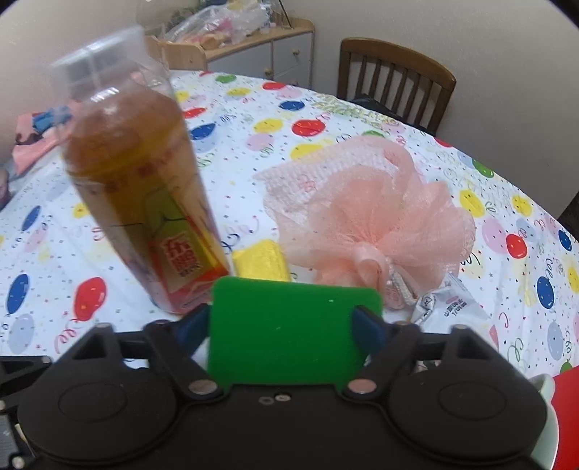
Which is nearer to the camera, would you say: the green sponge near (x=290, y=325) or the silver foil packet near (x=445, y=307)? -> It looks like the green sponge is nearer.
